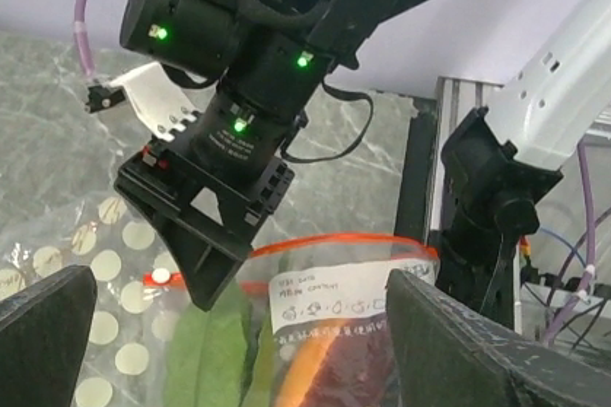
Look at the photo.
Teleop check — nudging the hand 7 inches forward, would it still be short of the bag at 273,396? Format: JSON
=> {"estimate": false}
